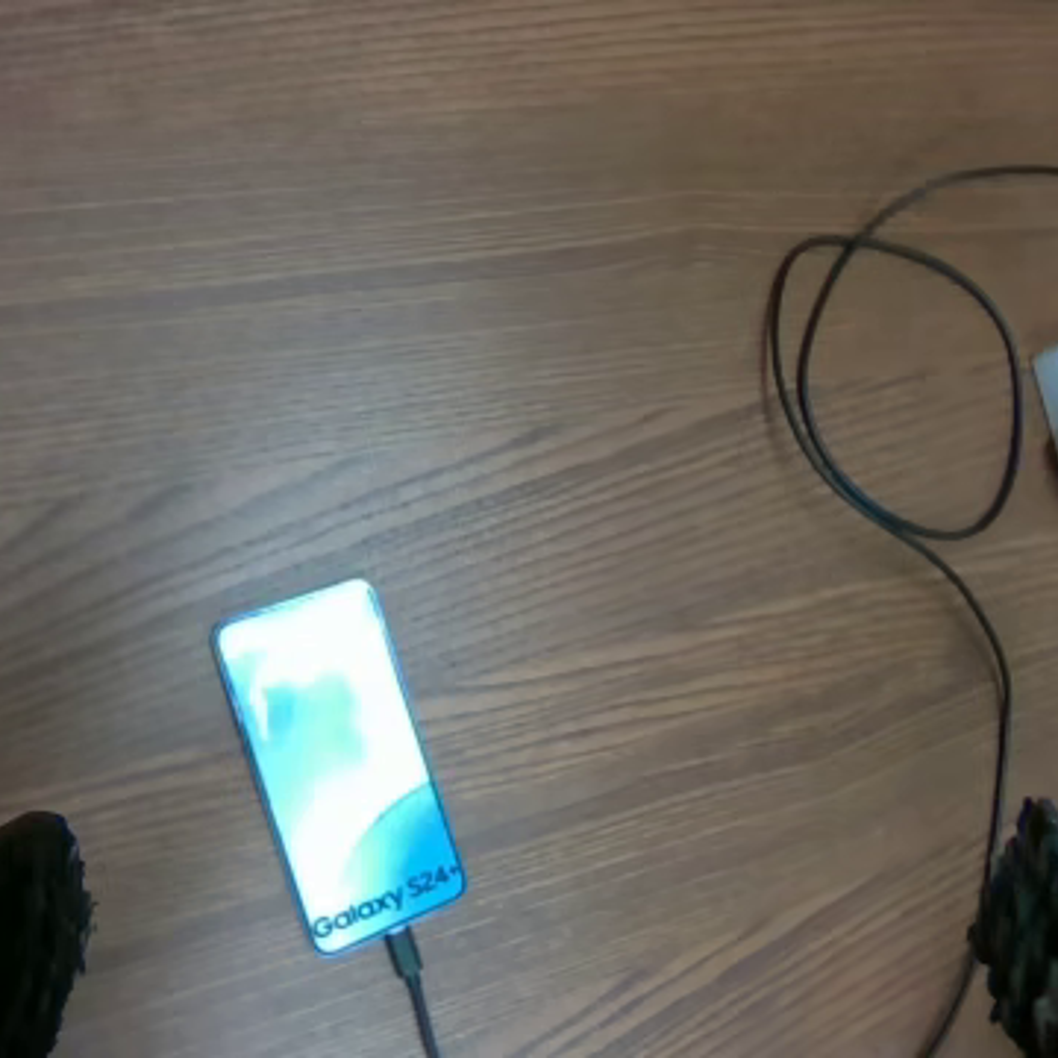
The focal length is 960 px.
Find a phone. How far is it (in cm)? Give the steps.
Location: (304, 650)
Edge pixels: (288, 603), (393, 928)
Span in pixels = sqrt((393 - 288)^2 + (928 - 603)^2) = 342 px
True span: about 15.7 cm
Depth = focal length * true span / span in pixels = 960 * 15.7 / 342 = 44.1 cm
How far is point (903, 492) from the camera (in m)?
0.590
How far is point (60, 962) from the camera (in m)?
0.092
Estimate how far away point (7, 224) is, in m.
0.429
